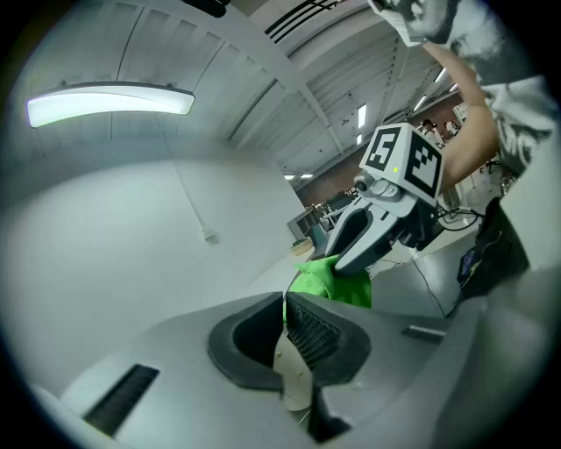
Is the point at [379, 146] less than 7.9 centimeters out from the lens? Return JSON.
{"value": false}
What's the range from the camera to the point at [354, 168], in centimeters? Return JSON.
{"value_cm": 493.0}
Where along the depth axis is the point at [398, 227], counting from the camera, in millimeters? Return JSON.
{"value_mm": 113}
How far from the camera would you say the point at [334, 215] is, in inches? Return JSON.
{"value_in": 157.4}
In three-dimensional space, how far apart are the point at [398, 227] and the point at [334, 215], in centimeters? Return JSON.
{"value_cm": 418.5}
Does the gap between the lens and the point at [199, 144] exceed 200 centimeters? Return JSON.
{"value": false}
